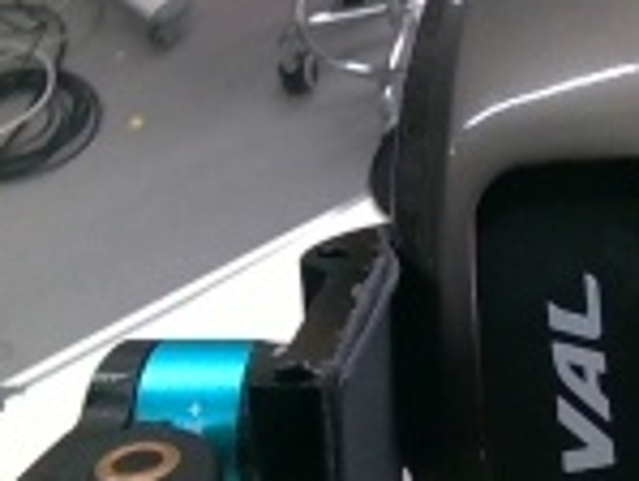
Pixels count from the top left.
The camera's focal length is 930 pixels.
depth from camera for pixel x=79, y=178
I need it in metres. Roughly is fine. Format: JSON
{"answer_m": 1.42}
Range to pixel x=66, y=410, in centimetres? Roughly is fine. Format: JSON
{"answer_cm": 38}
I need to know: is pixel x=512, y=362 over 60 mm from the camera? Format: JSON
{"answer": true}
